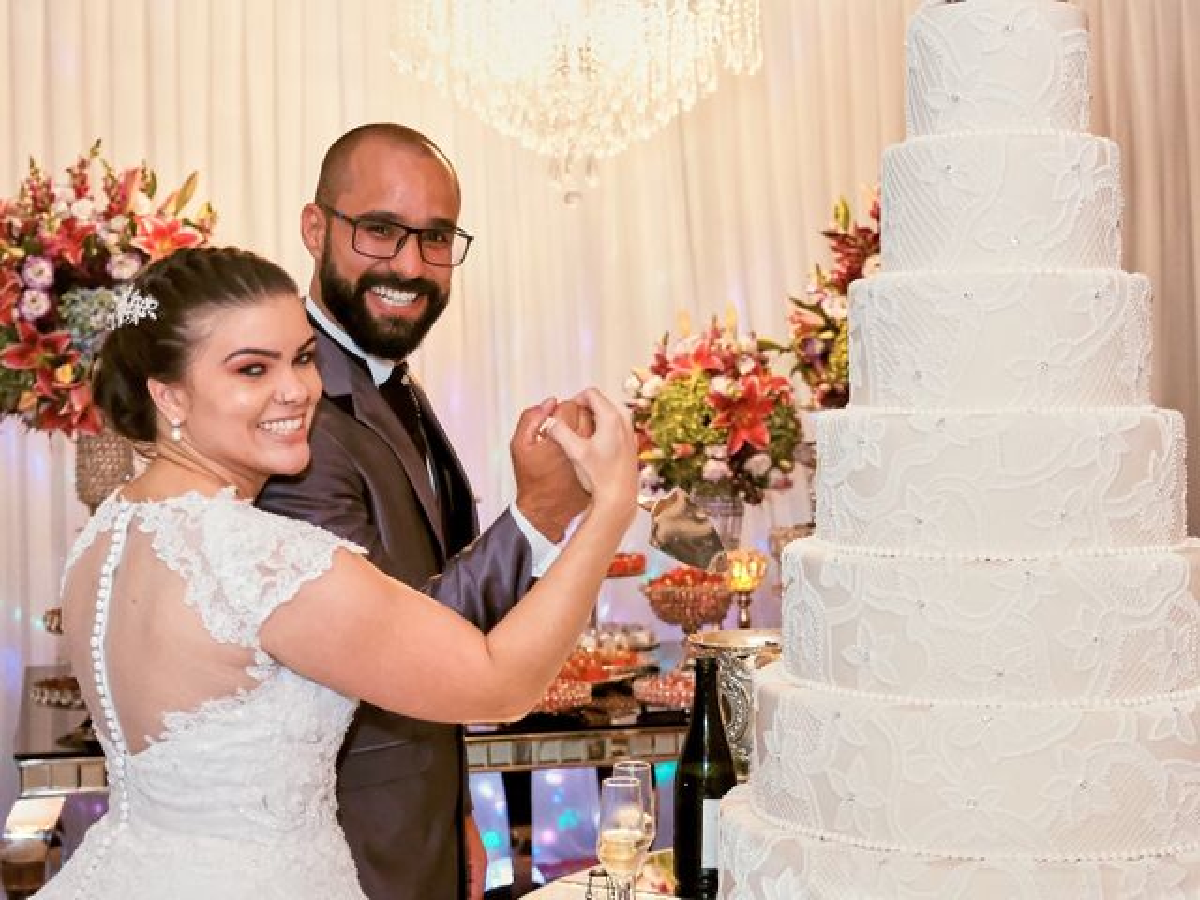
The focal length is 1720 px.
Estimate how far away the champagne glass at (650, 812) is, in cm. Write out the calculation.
Opposite edges: (616, 762), (649, 852)
Real span ≈ 14.6 cm
Span in the image = √((649 - 616)² + (852 - 762)²) = 96 px
Distance = focal length × real span / span in the image = 1720 × 14.6 / 96 = 261.6 cm
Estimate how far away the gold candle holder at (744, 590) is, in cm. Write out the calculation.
Opposite edges: (749, 548), (740, 628)
Real span ≈ 20.6 cm
Span in the image = √((749 - 740)² + (628 - 548)²) = 81 px
Distance = focal length × real span / span in the image = 1720 × 20.6 / 81 = 437.4 cm
